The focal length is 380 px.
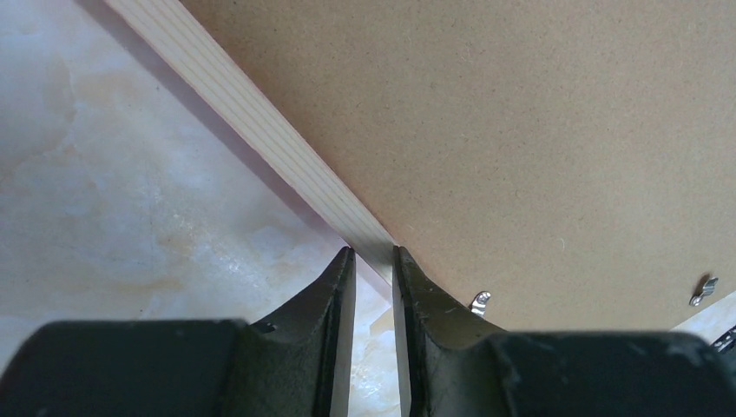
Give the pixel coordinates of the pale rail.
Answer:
[261,122]

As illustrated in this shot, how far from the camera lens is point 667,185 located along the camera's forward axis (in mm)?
201

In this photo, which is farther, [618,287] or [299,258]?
[618,287]

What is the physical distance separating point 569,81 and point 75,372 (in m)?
0.179

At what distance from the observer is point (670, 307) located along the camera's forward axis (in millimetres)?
254

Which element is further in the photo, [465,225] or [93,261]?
[465,225]

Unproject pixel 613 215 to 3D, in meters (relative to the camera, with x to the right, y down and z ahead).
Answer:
(0.127, 0.003, 0.198)

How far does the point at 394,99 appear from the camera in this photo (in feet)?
0.458

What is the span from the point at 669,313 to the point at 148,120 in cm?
32.7

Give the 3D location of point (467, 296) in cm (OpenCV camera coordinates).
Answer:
(4.7, 4.5, 19.0)

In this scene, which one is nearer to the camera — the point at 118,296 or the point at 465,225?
the point at 118,296

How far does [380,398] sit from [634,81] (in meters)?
0.203

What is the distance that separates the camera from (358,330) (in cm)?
18.5

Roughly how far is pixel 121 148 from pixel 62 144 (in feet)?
0.054

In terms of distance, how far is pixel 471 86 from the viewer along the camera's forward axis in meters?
0.146

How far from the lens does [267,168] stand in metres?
0.143

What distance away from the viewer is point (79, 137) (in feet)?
0.395

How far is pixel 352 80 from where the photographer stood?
0.133 metres
